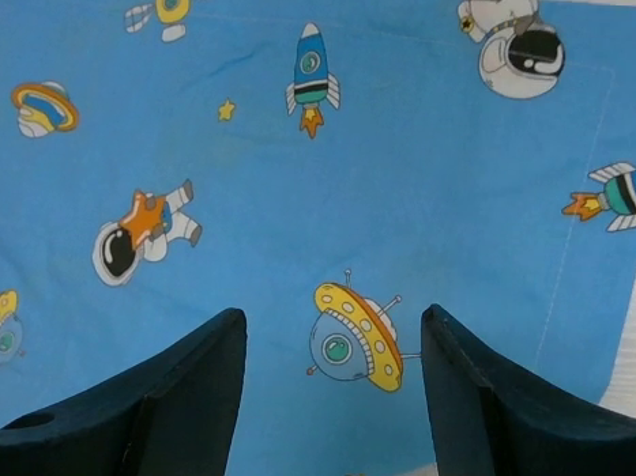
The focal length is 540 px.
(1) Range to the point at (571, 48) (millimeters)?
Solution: Looks like 222 mm.
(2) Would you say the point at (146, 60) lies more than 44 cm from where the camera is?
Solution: nope
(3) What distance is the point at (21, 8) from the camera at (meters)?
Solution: I'd say 0.357 m.
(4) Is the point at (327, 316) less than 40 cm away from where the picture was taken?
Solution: yep
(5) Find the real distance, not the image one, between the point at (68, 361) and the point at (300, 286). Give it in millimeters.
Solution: ~151 mm
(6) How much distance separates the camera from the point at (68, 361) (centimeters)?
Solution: Somewhere near 31.3 cm.
